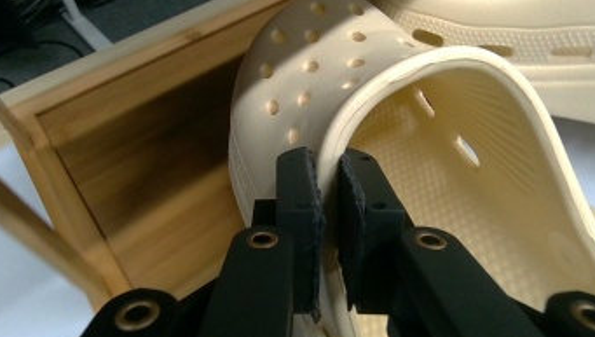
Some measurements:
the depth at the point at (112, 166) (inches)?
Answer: 9.9 inches
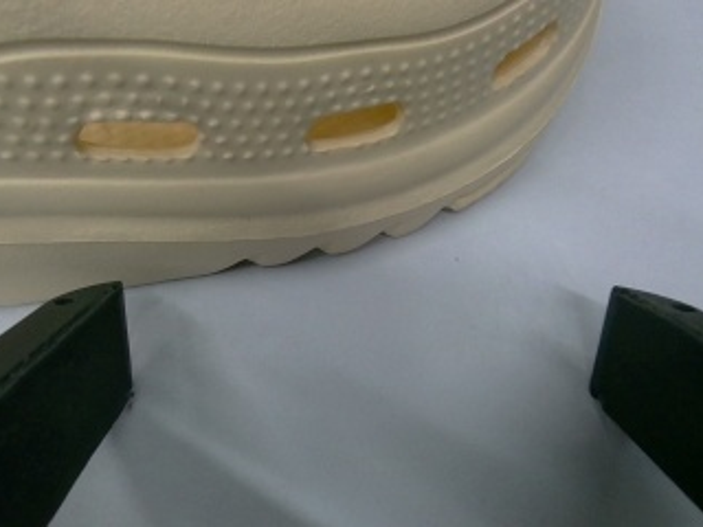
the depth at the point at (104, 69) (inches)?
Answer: 2.5 inches
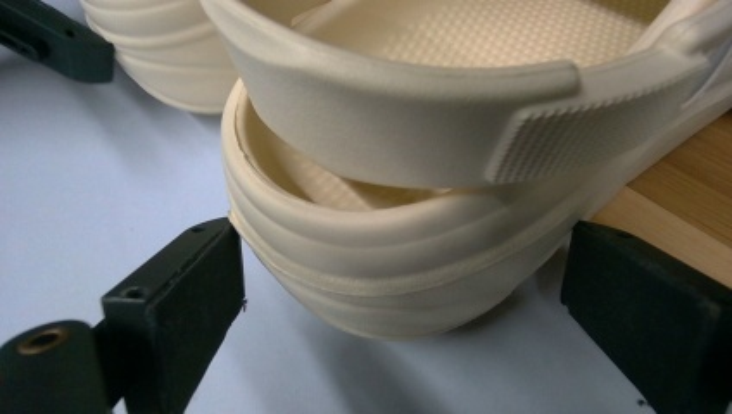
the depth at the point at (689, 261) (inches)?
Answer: 4.4 inches
